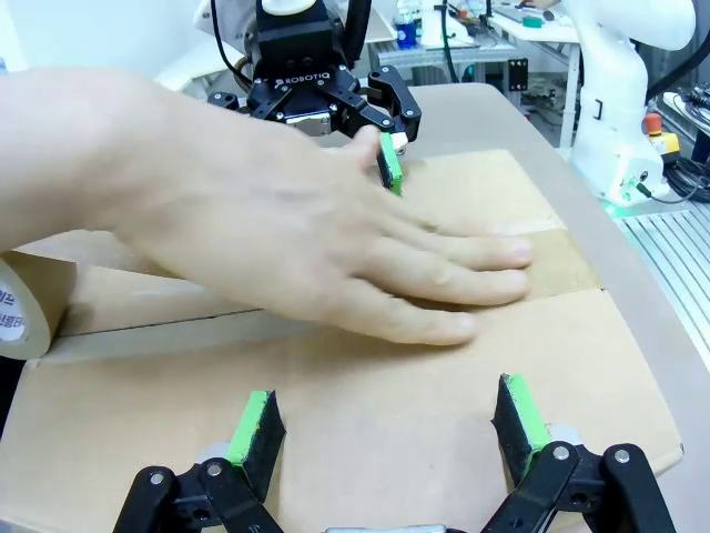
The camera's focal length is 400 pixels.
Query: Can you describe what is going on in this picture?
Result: A person's hand presses on the taped seam of a cardboard box on a table, with black robot grippers around it and a roll of tape at the left.
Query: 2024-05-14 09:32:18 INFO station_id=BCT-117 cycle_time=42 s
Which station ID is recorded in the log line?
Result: BCT-117
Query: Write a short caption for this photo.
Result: A hand smooths tape on a cardboard box beside robot grippers.
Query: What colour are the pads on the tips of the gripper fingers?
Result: The pads are bright green.
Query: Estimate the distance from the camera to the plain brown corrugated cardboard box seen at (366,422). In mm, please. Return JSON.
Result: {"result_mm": 141}
